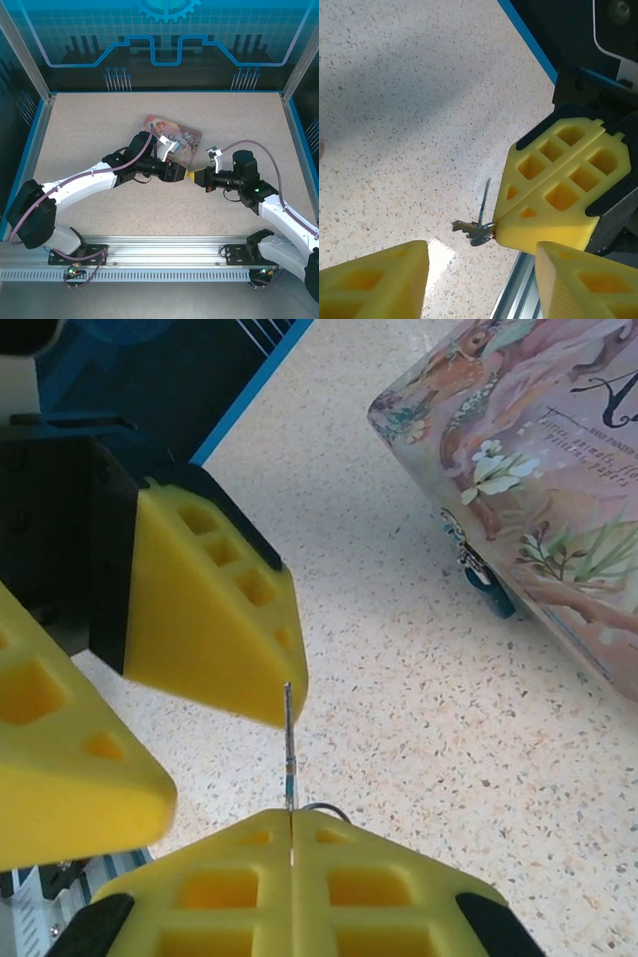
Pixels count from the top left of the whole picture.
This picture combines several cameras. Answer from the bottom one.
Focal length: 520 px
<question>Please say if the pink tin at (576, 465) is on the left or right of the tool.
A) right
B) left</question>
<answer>A)</answer>
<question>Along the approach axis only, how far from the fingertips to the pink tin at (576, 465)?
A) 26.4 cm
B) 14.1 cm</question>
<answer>B)</answer>
